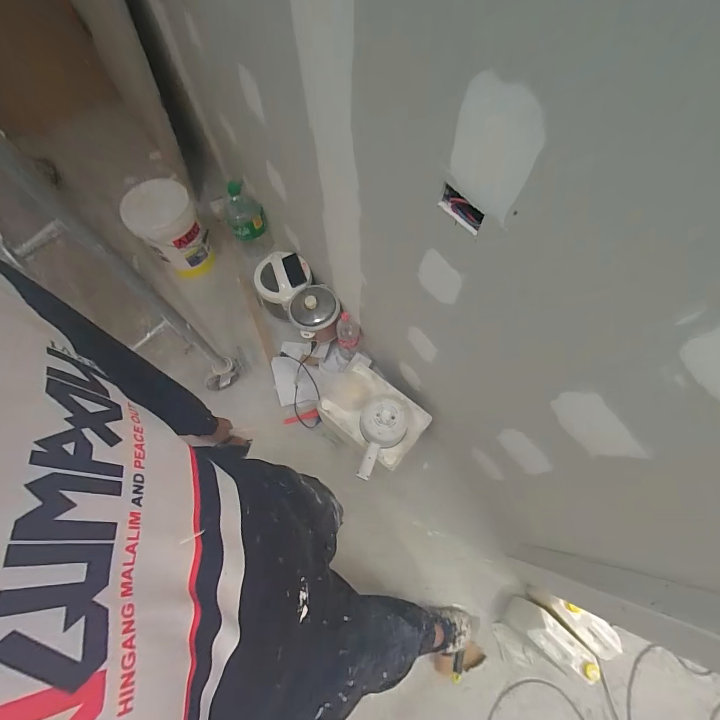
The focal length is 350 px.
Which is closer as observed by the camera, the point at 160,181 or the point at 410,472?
the point at 410,472

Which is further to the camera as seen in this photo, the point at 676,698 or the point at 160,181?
the point at 160,181

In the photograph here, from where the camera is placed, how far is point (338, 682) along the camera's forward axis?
49.1cm

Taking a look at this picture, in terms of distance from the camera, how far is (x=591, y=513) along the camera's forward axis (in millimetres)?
993

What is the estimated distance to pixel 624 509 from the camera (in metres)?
0.930

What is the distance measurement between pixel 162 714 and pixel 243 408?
1387 mm

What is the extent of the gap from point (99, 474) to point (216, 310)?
1.574 meters

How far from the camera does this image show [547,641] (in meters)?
1.027

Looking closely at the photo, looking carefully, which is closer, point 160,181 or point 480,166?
point 480,166

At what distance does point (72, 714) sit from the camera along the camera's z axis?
0.545 ft

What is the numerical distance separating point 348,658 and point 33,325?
57.4cm

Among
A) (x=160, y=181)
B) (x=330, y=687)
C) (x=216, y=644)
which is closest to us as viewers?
(x=216, y=644)

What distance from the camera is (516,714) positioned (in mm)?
1118

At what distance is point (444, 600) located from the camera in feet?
4.034

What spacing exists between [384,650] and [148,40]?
6.771 feet

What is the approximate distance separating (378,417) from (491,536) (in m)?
0.611

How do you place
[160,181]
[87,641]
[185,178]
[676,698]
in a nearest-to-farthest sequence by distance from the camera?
[87,641]
[676,698]
[160,181]
[185,178]

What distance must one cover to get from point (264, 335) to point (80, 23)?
5.955 ft

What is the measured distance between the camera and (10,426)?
0.634ft

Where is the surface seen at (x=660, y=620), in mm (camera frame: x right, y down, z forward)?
(541, 469, 624)

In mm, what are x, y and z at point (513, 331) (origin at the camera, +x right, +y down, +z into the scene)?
(356, -67, 801)

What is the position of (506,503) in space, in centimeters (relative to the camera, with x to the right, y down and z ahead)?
(50.8, 49.6, 120.0)

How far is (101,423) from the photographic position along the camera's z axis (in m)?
0.244
